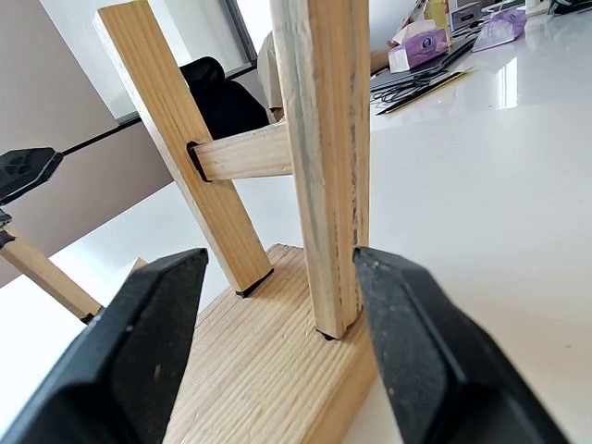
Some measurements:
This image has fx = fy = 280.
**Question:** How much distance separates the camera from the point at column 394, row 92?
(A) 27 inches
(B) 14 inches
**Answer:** A

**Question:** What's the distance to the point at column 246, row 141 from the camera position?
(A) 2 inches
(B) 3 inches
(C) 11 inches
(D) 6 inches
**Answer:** D

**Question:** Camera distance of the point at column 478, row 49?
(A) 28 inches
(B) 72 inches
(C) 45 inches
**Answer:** A

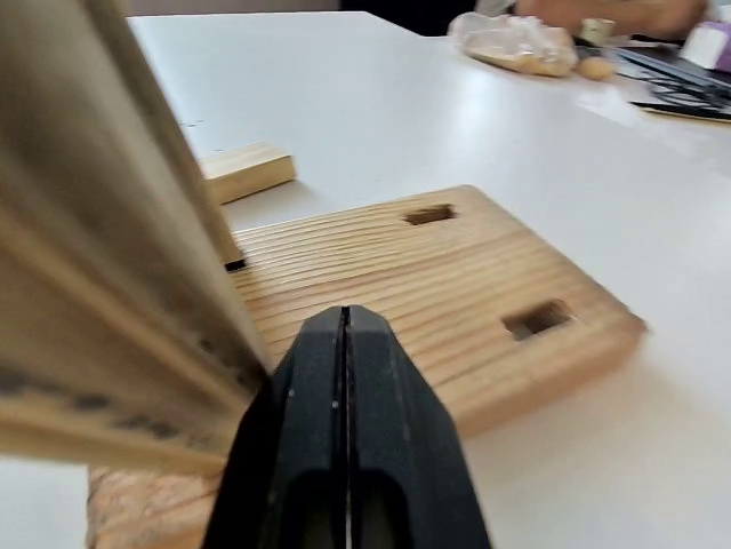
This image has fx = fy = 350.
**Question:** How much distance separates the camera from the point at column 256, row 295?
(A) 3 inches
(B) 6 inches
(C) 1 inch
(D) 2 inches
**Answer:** B

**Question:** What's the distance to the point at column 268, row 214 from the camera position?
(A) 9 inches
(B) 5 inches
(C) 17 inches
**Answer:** A

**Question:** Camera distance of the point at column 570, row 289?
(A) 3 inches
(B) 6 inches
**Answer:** B

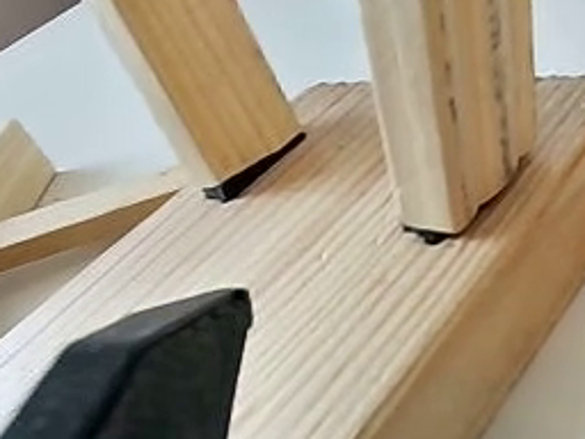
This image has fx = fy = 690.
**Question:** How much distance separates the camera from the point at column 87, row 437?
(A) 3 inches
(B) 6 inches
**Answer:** A

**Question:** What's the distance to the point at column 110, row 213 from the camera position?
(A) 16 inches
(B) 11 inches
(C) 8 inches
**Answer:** B

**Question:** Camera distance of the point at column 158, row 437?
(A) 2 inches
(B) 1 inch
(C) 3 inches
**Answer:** C

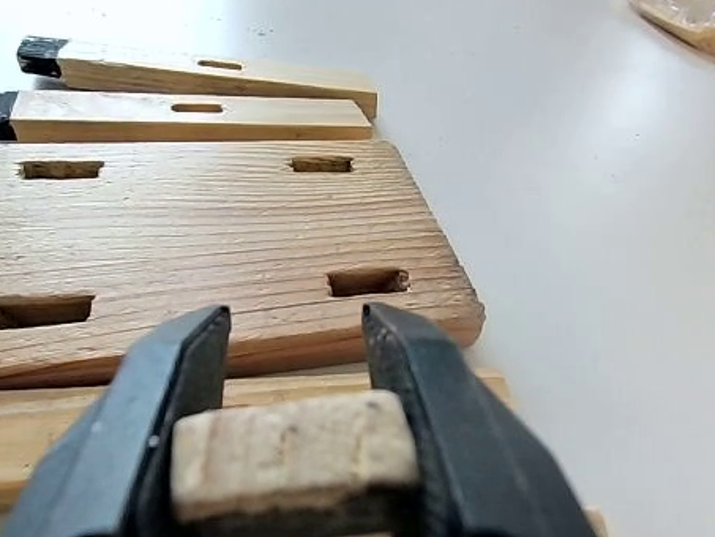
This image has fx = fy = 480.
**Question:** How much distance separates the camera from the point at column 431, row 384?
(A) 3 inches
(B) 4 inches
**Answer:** A

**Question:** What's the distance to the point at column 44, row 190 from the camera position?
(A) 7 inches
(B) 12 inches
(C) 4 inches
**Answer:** A

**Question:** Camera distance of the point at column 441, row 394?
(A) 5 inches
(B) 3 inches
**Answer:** B

